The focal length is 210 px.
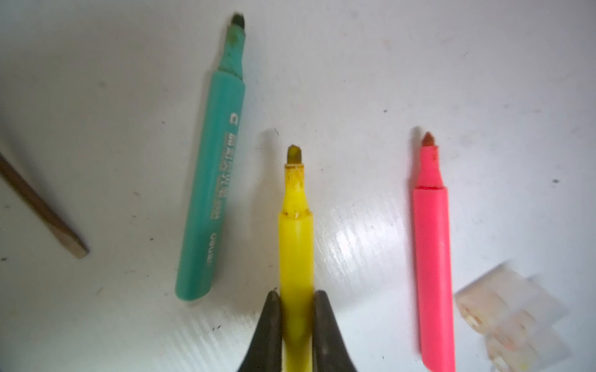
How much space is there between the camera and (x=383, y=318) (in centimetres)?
11.3

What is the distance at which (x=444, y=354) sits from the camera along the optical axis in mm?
105

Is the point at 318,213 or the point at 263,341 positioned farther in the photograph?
the point at 318,213

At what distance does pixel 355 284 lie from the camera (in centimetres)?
11.0

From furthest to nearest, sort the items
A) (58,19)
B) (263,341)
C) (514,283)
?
(514,283), (58,19), (263,341)

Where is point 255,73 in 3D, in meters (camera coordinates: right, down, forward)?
(-0.019, -0.048, 0.095)

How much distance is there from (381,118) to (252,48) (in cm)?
6.7

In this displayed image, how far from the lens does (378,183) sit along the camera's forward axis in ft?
0.344

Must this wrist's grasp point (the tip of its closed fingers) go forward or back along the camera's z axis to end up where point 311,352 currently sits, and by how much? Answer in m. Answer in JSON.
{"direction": "back", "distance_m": 0.031}

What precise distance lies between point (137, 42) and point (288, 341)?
0.127m

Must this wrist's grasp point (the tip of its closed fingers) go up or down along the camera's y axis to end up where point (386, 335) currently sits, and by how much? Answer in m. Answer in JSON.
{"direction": "down", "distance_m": 0.026}

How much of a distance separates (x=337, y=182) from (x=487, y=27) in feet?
0.336

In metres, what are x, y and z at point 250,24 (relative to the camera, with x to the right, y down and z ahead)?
(-0.021, -0.067, 0.093)

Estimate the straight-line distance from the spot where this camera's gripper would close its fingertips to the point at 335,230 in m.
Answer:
0.037

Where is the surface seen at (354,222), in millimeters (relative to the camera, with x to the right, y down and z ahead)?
(29, 17, 106)

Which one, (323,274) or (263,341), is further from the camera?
(323,274)

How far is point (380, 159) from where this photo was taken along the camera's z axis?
10.4cm

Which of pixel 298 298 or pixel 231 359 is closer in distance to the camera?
pixel 298 298

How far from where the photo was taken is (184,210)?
9.9 cm

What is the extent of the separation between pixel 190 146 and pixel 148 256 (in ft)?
0.175

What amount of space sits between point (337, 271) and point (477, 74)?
116 mm

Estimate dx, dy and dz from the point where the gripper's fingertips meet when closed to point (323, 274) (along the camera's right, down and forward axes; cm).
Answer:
(1.4, -0.8, 1.4)

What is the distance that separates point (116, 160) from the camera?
0.308 ft

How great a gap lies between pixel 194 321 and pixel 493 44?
0.198m

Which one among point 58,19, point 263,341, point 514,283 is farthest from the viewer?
point 514,283

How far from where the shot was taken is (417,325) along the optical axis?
0.115 m

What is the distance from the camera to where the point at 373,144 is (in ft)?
0.336
